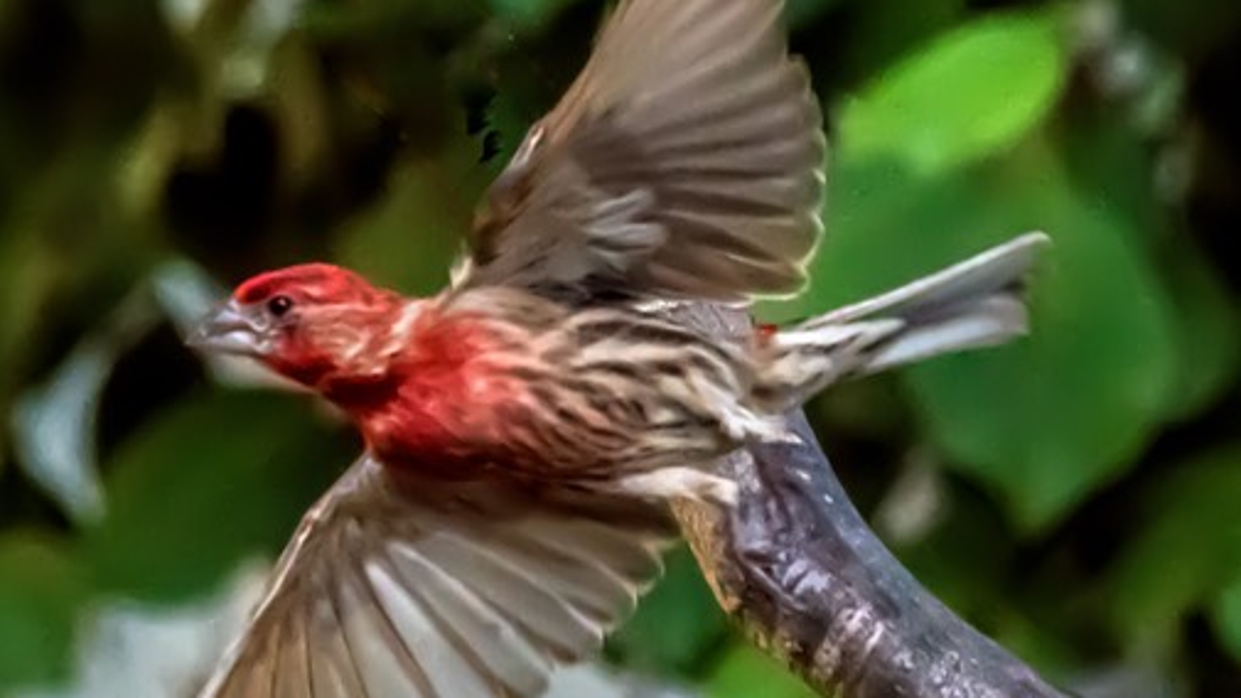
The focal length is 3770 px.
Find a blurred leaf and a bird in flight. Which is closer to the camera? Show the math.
Blurred leaf: at (1060, 335), depth: about 73.0 cm
Bird in flight: at (534, 414), depth: about 51.5 cm
Depths: 51.5 < 73.0
Closer: bird in flight
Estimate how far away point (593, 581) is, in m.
0.561
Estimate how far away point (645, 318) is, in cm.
52.1
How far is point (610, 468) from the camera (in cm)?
52.1
